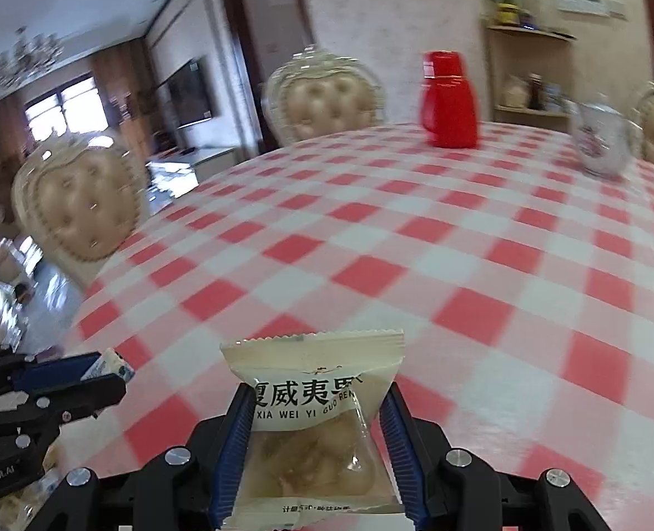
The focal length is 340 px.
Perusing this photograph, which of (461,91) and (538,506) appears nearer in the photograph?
(538,506)

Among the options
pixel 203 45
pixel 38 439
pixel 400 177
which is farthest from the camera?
pixel 203 45

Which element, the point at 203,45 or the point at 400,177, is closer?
the point at 400,177

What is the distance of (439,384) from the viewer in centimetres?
20.8

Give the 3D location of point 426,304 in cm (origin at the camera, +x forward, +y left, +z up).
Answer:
(28.0, -8.4, -3.2)

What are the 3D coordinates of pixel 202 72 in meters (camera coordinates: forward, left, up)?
(2.976, 1.242, 2.034)

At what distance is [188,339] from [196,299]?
6.3 cm

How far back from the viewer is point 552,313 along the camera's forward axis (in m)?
0.242

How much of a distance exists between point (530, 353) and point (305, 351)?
18.8 cm

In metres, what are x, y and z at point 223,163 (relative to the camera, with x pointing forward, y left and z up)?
(3.126, 0.989, 1.006)

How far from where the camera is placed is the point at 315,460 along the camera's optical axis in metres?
0.095

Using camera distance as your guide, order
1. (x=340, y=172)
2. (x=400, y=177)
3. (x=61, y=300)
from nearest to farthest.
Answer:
1. (x=400, y=177)
2. (x=340, y=172)
3. (x=61, y=300)

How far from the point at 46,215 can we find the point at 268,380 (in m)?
1.154

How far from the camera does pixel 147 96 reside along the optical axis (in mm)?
4277

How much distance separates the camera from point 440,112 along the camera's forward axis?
2.283ft

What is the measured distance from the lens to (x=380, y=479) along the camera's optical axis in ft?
0.300

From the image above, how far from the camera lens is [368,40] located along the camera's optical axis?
146.5cm

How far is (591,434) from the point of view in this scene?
145mm

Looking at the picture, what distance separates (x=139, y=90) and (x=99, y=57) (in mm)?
931

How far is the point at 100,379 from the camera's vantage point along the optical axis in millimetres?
139

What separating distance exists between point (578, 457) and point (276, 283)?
30.4 cm

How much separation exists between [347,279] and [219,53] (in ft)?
10.282
